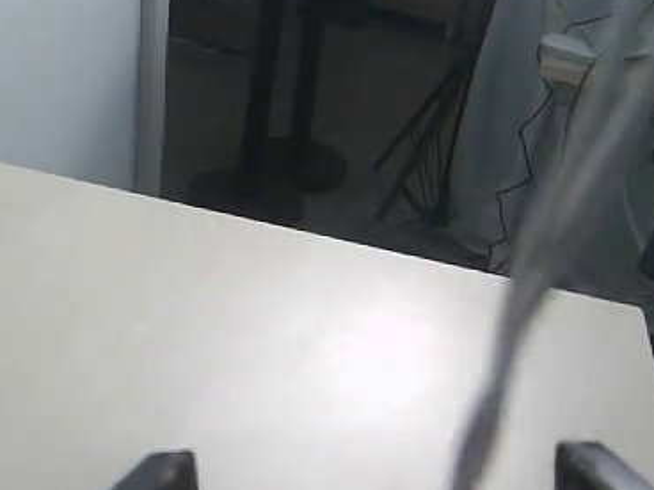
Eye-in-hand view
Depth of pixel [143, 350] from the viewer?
0.641 m.

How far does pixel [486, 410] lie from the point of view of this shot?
0.636 m.

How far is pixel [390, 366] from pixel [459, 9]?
2.936 m.

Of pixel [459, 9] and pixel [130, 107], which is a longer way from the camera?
Pixel [459, 9].

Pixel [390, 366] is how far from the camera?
0.666 m.

